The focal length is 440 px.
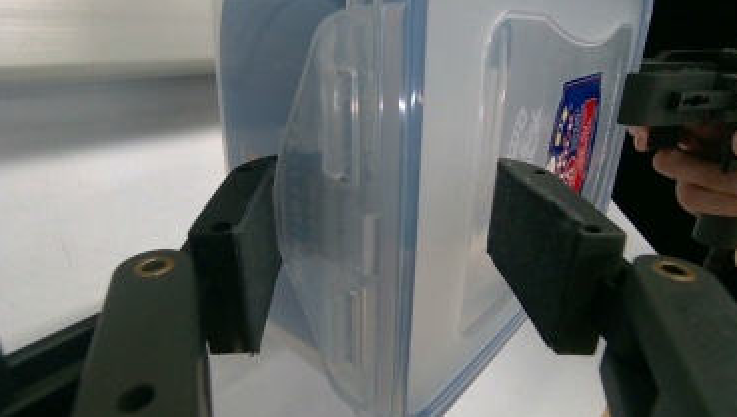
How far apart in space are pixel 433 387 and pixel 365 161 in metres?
0.09

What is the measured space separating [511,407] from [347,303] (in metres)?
0.18

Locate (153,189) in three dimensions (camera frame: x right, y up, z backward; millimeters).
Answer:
(-101, 9, -200)

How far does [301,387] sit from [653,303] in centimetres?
15.3

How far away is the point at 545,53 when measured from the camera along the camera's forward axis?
0.15 m

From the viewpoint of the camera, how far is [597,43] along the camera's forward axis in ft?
0.63

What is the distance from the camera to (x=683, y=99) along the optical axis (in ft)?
0.63

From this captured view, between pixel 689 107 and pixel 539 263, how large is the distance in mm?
162

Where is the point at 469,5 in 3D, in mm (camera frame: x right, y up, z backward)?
(23, 46, -98)

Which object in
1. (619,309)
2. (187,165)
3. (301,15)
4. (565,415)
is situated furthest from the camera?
(565,415)

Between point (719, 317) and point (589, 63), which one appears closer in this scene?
point (719, 317)

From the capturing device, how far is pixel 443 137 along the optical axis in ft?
0.33

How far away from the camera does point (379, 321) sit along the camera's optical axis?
102 mm

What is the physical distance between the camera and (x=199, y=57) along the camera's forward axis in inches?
9.86

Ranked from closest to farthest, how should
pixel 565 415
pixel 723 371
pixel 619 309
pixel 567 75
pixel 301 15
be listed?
1. pixel 723 371
2. pixel 619 309
3. pixel 301 15
4. pixel 567 75
5. pixel 565 415

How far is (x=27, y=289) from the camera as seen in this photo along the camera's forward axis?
0.499 ft

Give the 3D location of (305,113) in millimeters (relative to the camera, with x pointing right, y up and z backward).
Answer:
(-14, 21, -97)

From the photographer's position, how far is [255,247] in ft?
0.28

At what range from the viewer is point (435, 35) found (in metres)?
0.09

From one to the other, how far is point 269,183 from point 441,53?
0.05 m

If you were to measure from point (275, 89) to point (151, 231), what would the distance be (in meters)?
0.11

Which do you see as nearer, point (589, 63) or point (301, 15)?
point (301, 15)
